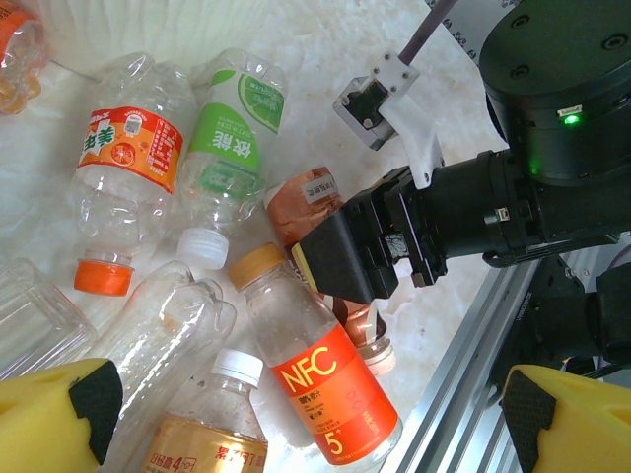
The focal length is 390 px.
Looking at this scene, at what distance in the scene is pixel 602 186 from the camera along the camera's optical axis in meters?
0.168

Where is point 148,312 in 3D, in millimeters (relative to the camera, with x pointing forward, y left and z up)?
(222, 92, -42)

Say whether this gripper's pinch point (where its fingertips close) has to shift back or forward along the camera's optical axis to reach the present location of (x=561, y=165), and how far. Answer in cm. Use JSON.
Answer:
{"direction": "forward", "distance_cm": 6.2}

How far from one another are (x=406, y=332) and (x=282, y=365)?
14.7 cm

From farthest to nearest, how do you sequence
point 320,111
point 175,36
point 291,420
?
point 320,111 > point 291,420 > point 175,36

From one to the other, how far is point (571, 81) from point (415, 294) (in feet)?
0.863

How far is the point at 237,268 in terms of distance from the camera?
10.27 inches

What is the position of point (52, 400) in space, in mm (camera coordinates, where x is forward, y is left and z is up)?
(71, 47, -30)

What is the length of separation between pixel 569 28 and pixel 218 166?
19.4cm

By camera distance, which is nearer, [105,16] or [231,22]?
[105,16]

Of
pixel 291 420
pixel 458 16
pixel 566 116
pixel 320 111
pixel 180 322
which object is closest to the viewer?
pixel 566 116

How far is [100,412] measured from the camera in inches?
3.39

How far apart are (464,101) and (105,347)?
0.478 metres

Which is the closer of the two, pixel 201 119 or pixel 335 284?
pixel 335 284

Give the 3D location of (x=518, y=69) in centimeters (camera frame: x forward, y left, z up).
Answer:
(14.0, -7.6, 6.2)

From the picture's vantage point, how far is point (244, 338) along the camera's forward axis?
0.284 meters

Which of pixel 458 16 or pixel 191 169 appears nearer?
pixel 191 169

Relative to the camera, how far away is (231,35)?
0.920 feet

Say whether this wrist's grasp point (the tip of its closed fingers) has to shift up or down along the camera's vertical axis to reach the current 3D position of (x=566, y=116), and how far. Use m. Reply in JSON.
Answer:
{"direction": "up", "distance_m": 0.077}

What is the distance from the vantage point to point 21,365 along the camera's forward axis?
188mm

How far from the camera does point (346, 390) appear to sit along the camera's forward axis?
0.796 feet

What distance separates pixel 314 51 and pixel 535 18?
286mm

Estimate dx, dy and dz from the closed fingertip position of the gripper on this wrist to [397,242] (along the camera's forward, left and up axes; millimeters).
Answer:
(122, -49, 32)

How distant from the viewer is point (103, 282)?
0.224m

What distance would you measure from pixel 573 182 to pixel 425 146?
0.079 metres

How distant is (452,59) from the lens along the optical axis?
0.503m

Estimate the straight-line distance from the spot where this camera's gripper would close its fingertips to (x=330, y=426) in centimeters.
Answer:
17.0
